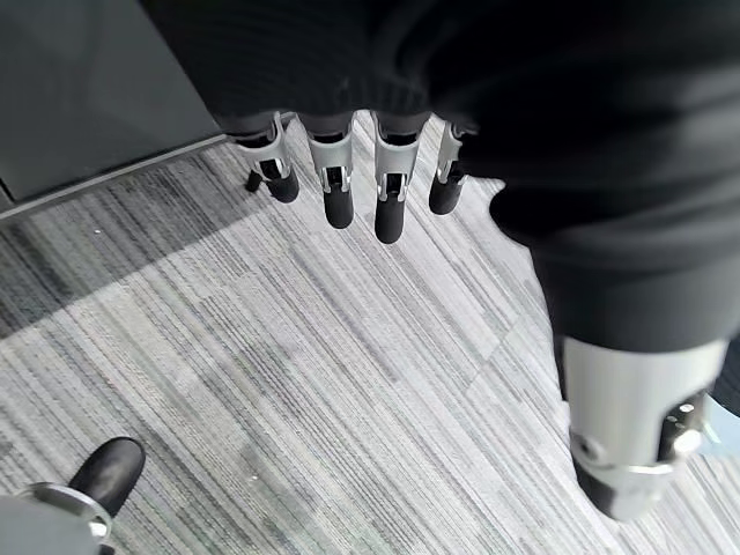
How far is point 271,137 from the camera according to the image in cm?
11.8

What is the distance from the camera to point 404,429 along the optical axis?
2.261 feet

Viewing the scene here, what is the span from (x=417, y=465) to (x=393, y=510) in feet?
0.288

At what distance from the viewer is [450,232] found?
2.969 feet

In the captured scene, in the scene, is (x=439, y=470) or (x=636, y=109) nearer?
(x=636, y=109)

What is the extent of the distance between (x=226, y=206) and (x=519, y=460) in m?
0.795

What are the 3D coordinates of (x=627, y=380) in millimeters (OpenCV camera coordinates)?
(48, 16, 69)

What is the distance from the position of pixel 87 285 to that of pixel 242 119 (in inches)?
22.91

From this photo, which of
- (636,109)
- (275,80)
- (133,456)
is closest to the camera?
(636,109)

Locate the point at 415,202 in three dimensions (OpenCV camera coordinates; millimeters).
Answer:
(92, -234, 880)

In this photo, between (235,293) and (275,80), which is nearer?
(275,80)

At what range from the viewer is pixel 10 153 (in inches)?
9.48

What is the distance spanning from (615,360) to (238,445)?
59.2 cm

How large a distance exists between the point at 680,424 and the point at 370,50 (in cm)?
9.3

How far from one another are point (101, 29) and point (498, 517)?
886 mm

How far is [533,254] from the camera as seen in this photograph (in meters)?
0.068

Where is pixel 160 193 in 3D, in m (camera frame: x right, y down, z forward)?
(-0.365, -0.176, 0.607)

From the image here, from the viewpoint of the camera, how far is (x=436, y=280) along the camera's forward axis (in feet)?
2.746

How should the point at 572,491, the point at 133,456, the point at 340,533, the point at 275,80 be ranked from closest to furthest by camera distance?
1. the point at 275,80
2. the point at 133,456
3. the point at 340,533
4. the point at 572,491

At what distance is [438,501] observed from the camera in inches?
26.70

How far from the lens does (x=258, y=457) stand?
1.851 feet

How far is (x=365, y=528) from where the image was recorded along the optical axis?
607 millimetres
